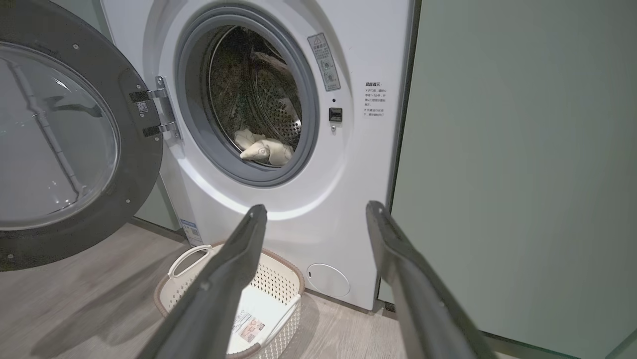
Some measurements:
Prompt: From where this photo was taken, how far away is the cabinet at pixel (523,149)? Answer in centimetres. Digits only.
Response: 29.9

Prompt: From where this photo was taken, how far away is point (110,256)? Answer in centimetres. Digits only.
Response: 79.5

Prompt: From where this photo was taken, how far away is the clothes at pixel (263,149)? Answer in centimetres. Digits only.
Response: 58.0

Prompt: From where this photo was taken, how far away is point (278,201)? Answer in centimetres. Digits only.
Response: 53.3

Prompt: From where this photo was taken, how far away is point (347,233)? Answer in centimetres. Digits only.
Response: 47.4

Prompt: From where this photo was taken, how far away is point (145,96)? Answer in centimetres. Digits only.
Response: 47.9

